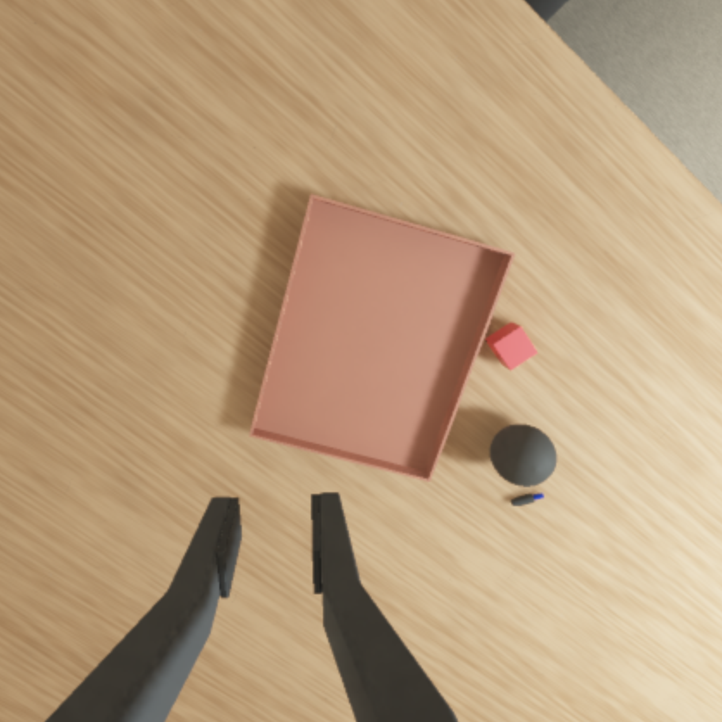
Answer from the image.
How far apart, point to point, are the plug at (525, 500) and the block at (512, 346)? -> 166 mm.
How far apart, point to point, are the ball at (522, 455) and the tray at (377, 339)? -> 161 mm.
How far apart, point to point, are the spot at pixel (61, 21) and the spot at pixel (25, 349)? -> 279 mm.
